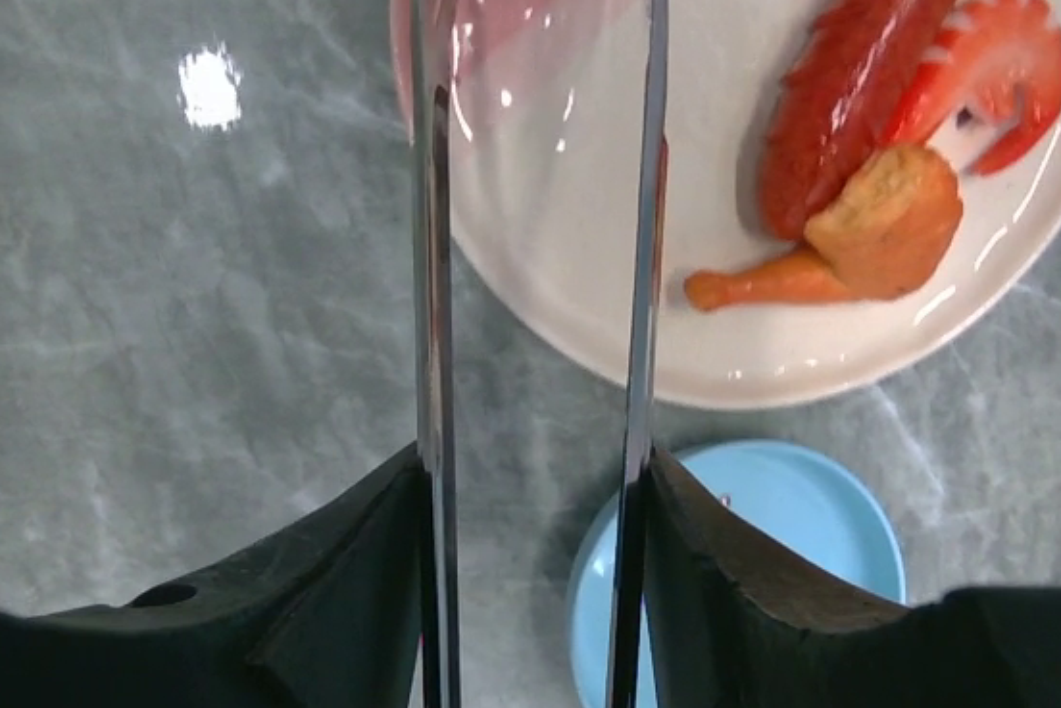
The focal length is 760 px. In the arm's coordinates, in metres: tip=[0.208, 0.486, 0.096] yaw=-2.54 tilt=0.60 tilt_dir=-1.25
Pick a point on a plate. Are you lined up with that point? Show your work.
Plate: pixel (550, 24)
Going straight down, the gripper lands at: (496, 348)
Gap right in the image ≈ 0.015 m
Gap up in the image ≈ 0.088 m
Image right, in the arm's axes = (cos(yaw), sin(yaw)) = (cos(-2.54), sin(-2.54)) = (-0.824, -0.566)
Image up, in the arm's axes = (-sin(yaw), cos(yaw)) = (0.566, -0.824)
Move = gap right × image right + gap up × image up = 0.015 × (-0.824, -0.566) + 0.088 × (0.566, -0.824) = (0.037, -0.081) m
Goal = tip + move = (0.208, 0.486) + (0.037, -0.081) = (0.245, 0.405) m
Distance to move = √(0.037² + (-0.081)²) = 0.089 m
Lined up (within 0.02 m)? 0.089 ≥ 0.02, so no
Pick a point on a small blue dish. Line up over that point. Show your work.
Small blue dish: pixel (785, 485)
Going straight down, the gripper lands at: (496, 348)
Gap right in the image ≈ 0.094 m
Gap up in the image ≈ -0.050 m
Image right, in the arm's axes = (cos(yaw), sin(yaw)) = (cos(-2.54), sin(-2.54)) = (-0.824, -0.566)
Image up, in the arm's axes = (-sin(yaw), cos(yaw)) = (0.566, -0.824)
Move = gap right × image right + gap up × image up = 0.094 × (-0.824, -0.566) + (-0.050) × (0.566, -0.824) = (-0.106, -0.012) m
Goal = tip + move = (0.208, 0.486) + (-0.106, -0.012) = (0.102, 0.474) m
Distance to move = √((-0.106)² + (-0.012)²) = 0.107 m
Lined up before moving (within 0.02 m)? 0.107 ≥ 0.02, so no
